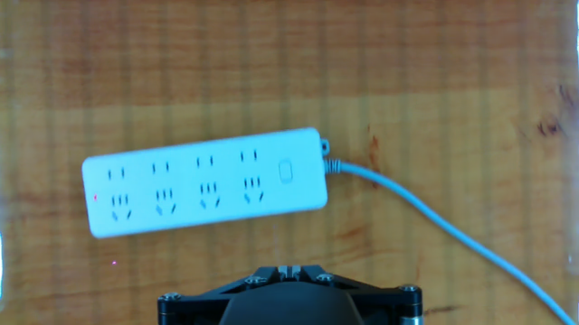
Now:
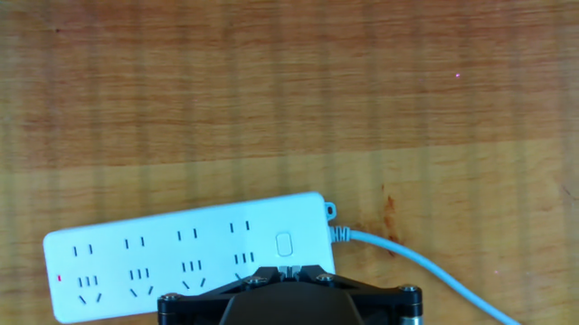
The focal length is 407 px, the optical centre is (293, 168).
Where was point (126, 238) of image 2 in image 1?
[153, 163]
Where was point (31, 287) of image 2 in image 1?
[67, 209]
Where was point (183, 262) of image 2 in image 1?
[201, 184]
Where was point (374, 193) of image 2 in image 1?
[361, 132]
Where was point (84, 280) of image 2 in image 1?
[117, 199]
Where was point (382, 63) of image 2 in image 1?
[371, 21]
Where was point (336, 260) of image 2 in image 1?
[329, 190]
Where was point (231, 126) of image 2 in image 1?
[241, 73]
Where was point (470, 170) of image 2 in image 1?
[443, 114]
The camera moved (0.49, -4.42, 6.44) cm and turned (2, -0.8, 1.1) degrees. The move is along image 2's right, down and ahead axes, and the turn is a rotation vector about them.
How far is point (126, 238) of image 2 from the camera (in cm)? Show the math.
Match in image 1: (153, 163)
Lens distortion: small
Without the rotation = (153, 163) rotated by (-2, 0.8, -1.1) degrees = (159, 180)
Parallax in y = 180 − 238 = -58 px
Pixels from centre = 180 − 168 = 12 px
Depth = (focal length × move down − pixels from centre × move ahead) / parallax = (407 × (-4.42) − 12 × 6.44) / (-58) = (-1798.94 − 77.28) / (-58) = -1876.22 / (-58) = 32.3 cm
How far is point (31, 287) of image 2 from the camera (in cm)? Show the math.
Match in image 1: (67, 209)
Lens distortion: small
Without the rotation = (67, 209) rotated by (-2, 0.8, -1.1) degrees = (74, 227)
Parallax in y = 227 − 287 = -60 px
Pixels from centre = 227 − 168 = 59 px
Depth = (focal length × move down − pixels from centre × move ahead) / parallax = (407 × (-4.42) − 59 × 6.44) / (-60) = (-1798.94 − 379.96) / (-60) = -2178.9 / (-60) = 36.3 cm
